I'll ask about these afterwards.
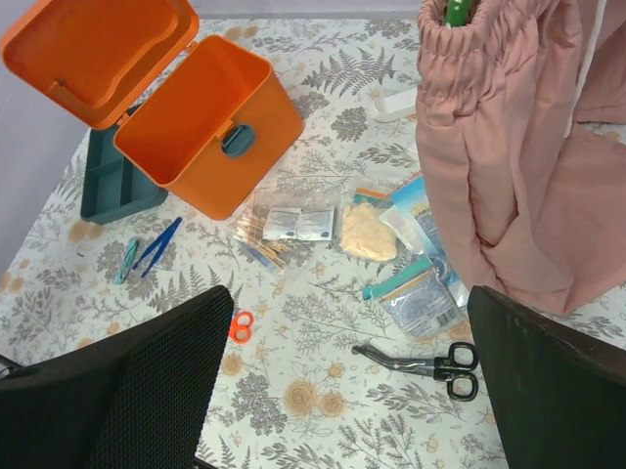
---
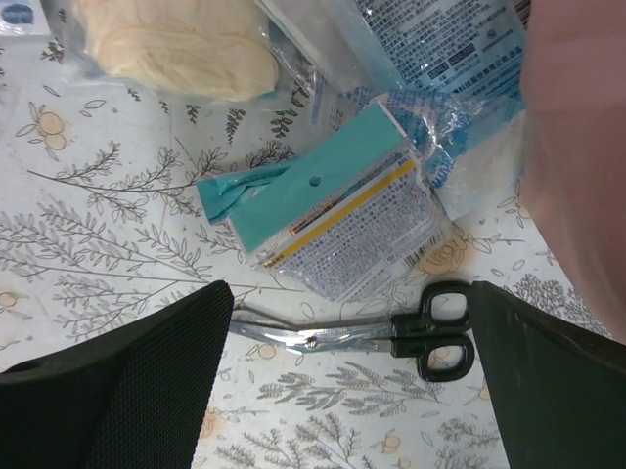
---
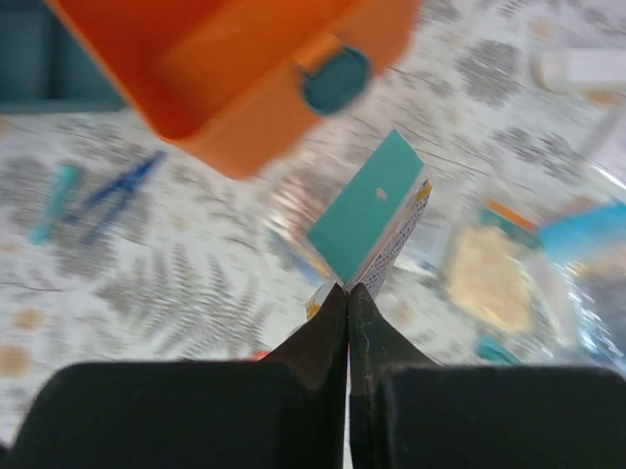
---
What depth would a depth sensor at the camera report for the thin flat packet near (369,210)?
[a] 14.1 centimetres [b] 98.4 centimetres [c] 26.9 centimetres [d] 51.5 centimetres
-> a
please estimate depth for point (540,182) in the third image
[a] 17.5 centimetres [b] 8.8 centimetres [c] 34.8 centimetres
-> c
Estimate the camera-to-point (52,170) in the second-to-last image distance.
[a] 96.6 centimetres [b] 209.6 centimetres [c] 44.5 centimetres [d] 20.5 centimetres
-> d
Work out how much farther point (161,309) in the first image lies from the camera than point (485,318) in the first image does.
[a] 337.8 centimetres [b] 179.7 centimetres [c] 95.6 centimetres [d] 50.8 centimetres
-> d
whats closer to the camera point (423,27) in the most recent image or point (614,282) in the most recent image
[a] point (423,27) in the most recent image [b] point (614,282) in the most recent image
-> b
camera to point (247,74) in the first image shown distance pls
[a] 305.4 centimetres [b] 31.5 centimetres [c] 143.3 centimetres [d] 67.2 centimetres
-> d
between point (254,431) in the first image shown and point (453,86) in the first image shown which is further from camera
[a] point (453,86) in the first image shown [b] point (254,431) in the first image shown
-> b
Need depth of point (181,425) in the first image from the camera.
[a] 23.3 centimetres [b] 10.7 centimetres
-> b
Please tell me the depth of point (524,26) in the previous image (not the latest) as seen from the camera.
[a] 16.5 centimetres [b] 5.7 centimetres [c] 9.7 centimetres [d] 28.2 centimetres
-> a
